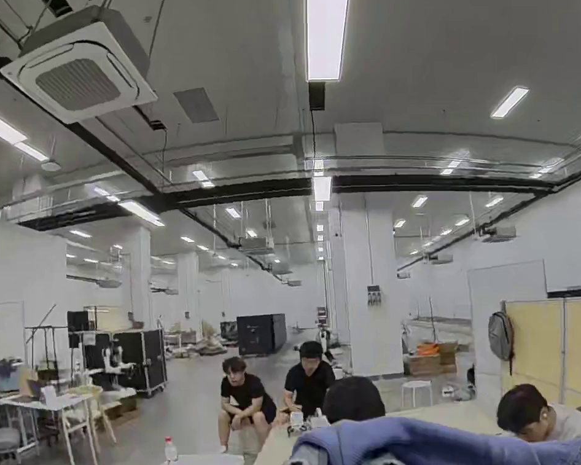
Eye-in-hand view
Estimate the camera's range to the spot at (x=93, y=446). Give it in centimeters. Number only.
284.4
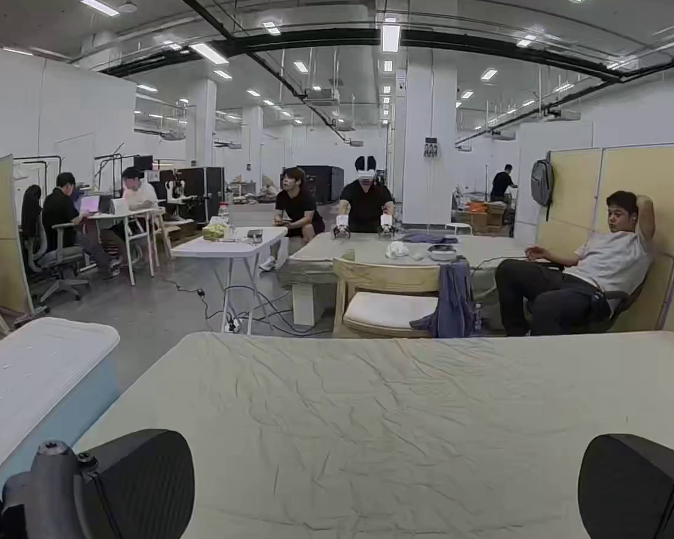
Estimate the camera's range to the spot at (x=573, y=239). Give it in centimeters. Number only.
240.7
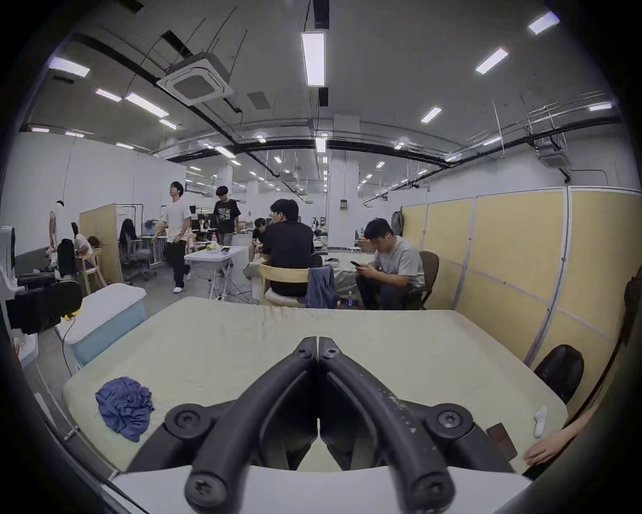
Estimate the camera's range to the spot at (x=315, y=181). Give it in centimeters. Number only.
752.0
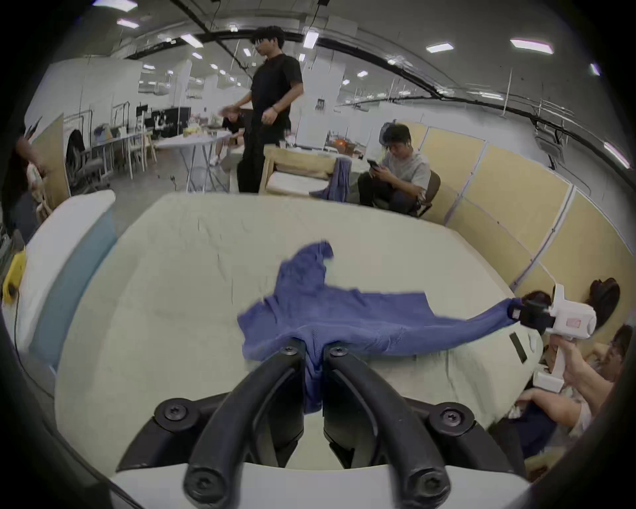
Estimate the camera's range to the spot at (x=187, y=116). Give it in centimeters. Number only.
397.8
